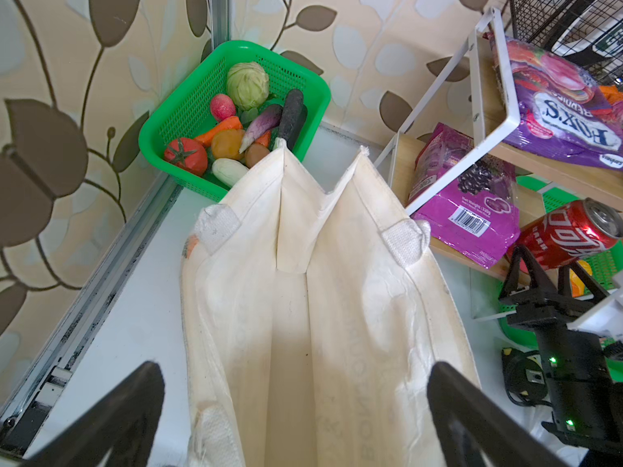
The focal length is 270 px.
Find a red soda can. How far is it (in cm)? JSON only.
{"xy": [580, 228], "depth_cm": 32.6}
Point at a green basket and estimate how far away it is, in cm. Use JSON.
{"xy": [182, 116], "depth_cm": 52.2}
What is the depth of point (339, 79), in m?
0.627
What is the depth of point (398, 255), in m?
0.268
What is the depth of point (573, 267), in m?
0.367
